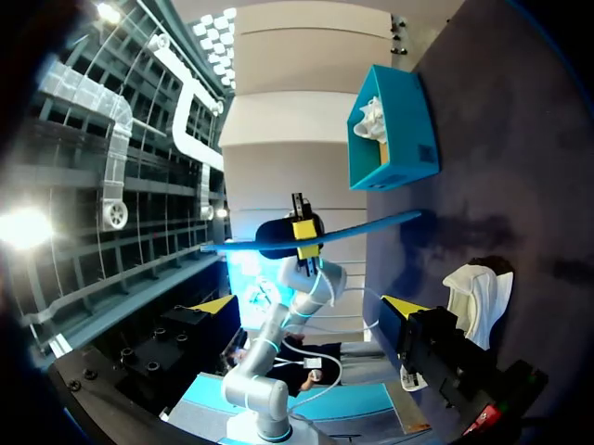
I'd like to know the distance between the point at x=399, y=310 and the point at x=277, y=137. Use m.
Answer:
1.76
Next, the distance between the point at x=396, y=283 and the point at x=264, y=252. Use m.
Answer:
0.50
Tell me the distance between the point at x=211, y=183 and the point at x=148, y=288. Use m.
Answer:
4.19
Depth estimate for the point at x=399, y=310, please. Use m.
Answer:
0.09
When you look at this photo, can you tell me which of the two, the point at x=254, y=286 or the point at x=396, y=283, is positioned farther away from the camera that took it?
Answer:
point at x=254, y=286
